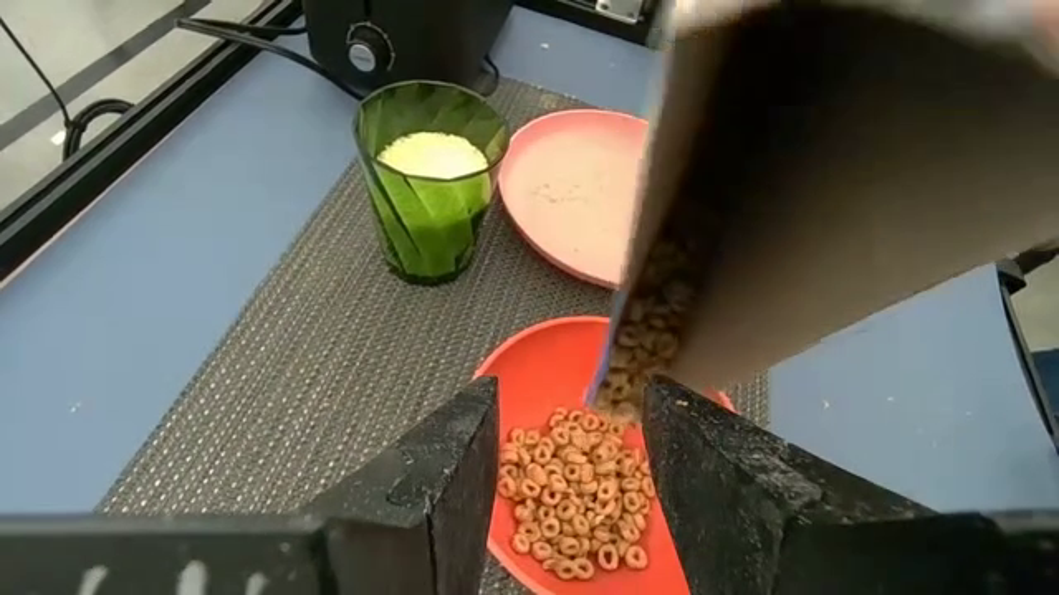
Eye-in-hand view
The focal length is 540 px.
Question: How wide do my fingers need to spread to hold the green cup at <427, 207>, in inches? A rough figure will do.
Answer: approximately 3 in

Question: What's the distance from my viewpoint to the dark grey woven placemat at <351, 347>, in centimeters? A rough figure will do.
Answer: approximately 34 cm

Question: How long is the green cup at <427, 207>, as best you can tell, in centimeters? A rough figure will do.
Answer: approximately 12 cm

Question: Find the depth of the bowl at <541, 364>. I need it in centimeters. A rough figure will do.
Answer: approximately 31 cm

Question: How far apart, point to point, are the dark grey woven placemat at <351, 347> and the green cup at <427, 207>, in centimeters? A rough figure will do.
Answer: approximately 11 cm

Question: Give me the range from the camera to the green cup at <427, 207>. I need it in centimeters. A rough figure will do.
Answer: approximately 30 cm

